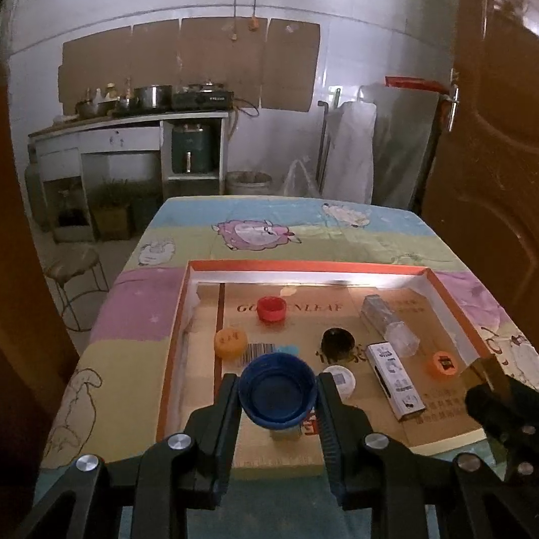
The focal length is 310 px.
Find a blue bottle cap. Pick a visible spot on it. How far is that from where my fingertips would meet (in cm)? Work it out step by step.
Where the fingertips would meet: pixel (279, 382), depth: about 13.1 cm
Blue bottle cap: pixel (276, 389), depth: about 11.7 cm
Ahead = object depth - fingertip depth = 11.7 - 13.1 = -1.4 cm
Right of the fingertips: about -0.1 cm
Down from the fingertips: about -0.1 cm
Distance = sqrt(ahead^2 + right^2 + down^2) = sqrt((-1.4)^2 + (-0.1)^2 + (-0.1)^2) = 1.4 cm
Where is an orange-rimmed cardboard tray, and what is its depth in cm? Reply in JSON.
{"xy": [177, 333], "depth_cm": 25.7}
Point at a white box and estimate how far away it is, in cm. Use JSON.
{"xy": [396, 386], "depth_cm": 24.0}
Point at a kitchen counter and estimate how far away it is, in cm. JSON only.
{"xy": [131, 126], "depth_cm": 128.0}
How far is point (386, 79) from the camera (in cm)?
133.5
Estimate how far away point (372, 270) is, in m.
0.359
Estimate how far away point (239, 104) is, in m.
1.653
